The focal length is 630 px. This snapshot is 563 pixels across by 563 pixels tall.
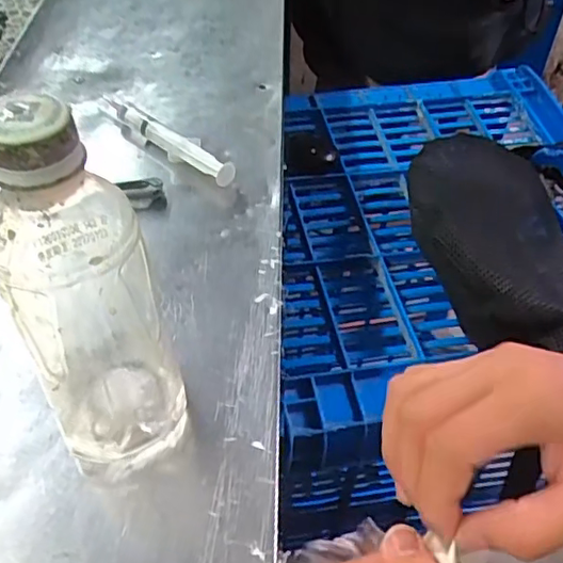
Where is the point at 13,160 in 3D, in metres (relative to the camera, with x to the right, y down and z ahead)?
(-0.082, -0.037, 0.195)

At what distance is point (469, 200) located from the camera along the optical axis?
528 mm

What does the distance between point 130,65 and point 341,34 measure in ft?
1.23

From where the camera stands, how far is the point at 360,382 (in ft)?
1.55

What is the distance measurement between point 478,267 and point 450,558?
0.25 m

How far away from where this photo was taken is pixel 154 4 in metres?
0.68

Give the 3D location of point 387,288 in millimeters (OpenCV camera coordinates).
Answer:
(91, 6, 537)

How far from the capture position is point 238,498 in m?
0.29

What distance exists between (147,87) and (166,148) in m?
0.11

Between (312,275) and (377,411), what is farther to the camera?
(312,275)

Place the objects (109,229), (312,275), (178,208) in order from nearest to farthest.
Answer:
(109,229) → (178,208) → (312,275)

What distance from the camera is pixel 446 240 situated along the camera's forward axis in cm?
48.4

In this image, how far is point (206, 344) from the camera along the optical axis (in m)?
0.36

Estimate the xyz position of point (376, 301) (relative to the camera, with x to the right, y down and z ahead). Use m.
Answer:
(0.081, 0.017, 0.534)

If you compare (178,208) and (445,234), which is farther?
(445,234)

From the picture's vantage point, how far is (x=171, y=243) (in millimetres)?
416

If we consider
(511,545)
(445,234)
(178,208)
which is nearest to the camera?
(511,545)

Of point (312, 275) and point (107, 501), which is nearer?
point (107, 501)

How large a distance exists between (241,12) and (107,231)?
503 millimetres

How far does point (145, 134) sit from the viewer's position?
0.50m

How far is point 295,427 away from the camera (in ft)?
1.46

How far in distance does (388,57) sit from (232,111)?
43.5 cm

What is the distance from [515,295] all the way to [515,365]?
20.5 cm
